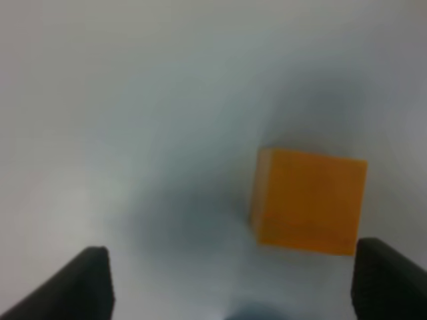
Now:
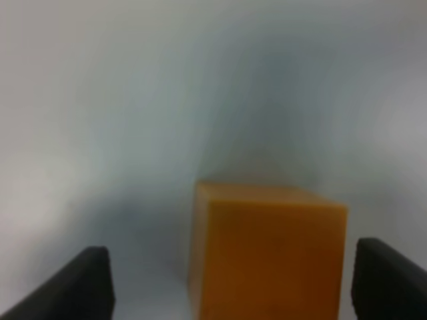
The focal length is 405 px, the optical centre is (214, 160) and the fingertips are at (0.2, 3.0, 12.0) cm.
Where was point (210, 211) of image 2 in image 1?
[273, 156]
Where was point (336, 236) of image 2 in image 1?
[358, 181]
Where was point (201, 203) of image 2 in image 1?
[265, 157]
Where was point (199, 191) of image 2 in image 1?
[261, 152]
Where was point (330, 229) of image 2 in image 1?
[354, 175]
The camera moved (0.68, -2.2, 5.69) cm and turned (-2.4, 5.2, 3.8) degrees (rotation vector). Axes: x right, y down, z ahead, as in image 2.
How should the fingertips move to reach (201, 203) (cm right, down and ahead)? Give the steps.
Match in image 1: (265, 157)
Lens distortion: small
Without the rotation = (265, 157) rotated by (2.4, -5.2, -3.8) degrees = (227, 138)
Disparity in y = 138 - 203 = -65 px
Pixels from centre = 138 - 160 = -22 px
Depth = (focal length * move down - pixels from centre * move ahead) / disparity = (405 * (-2.2) - (-22) * 5.69) / (-65) = (-891 - (-125.18)) / (-65) = -765.82 / (-65) = 11.8 cm
Right of the camera = (x - centre x) * depth / focal length = (201 - 214) * 11.8 / 405 = -0.4 cm
Down from the camera = (y - centre y) * depth / focal length = (203 - 160) * 11.8 / 405 = 1.3 cm
Offset = (right, down, depth) - fingertips = (-0.4, 1.3, 11.8) - (0.2, 3.0, 12.0) = (-0.6, -1.7, -0.2) cm
If I closed now, would that point be between the fingertips? maybe
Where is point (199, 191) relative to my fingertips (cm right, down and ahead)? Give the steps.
Match in image 1: (261, 152)
Lens distortion: small
Without the rotation = (261, 152) rotated by (2.4, -5.2, -3.8) degrees = (223, 133)
Disparity in y = 133 - 191 = -58 px
Pixels from centre = 133 - 160 = -27 px
Depth = (focal length * move down - pixels from centre * move ahead) / disparity = (405 * (-2.2) - (-27) * 5.69) / (-58) = (-891 - (-153.63)) / (-58) = -737.37 / (-58) = 12.7 cm
Right of the camera = (x - centre x) * depth / focal length = (199 - 214) * 12.7 / 405 = -0.5 cm
Down from the camera = (y - centre y) * depth / focal length = (191 - 160) * 12.7 / 405 = 1.0 cm
Offset = (right, down, depth) - fingertips = (-0.5, 1.0, 12.7) - (0.2, 3.0, 12.0) = (-0.7, -2.0, 0.7) cm
If I closed now, would that point be between the fingertips? maybe
